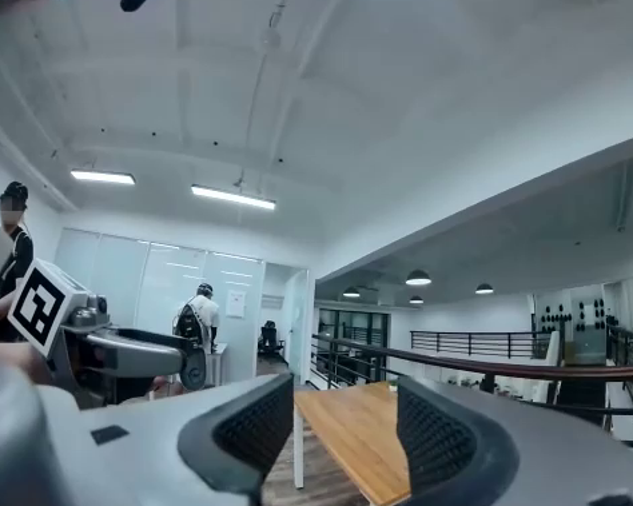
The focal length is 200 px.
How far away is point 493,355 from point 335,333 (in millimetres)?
5308

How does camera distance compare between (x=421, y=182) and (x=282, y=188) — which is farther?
(x=282, y=188)

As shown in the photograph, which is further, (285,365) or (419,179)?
(285,365)

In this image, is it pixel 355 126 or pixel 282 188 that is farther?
pixel 282 188

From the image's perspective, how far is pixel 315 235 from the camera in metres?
4.28

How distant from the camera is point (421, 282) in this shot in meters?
3.63

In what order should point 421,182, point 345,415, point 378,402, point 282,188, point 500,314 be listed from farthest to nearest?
point 500,314 > point 282,188 > point 421,182 > point 378,402 > point 345,415

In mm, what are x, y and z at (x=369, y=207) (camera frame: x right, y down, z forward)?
(718, -641, 2722)

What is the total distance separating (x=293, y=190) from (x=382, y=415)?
3.60 meters

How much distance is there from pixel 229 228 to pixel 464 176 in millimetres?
3722

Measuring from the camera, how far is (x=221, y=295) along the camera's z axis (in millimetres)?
3390

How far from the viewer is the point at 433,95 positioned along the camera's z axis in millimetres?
1744

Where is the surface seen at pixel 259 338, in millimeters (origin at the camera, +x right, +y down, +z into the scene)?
(-1694, 2429, 5514)

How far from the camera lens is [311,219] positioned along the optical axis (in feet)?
14.21

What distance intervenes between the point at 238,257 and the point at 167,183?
80.71 inches

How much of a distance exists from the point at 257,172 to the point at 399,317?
7.25m

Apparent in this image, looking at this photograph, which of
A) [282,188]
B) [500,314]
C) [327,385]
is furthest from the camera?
[500,314]

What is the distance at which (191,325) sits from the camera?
1.78 m

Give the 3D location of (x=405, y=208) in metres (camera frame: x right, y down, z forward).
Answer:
(0.917, -0.480, 1.979)

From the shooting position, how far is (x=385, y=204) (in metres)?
2.35

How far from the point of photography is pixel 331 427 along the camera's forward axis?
728 mm

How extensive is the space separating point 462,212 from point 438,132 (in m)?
0.95

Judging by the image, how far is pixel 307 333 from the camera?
3.72 m
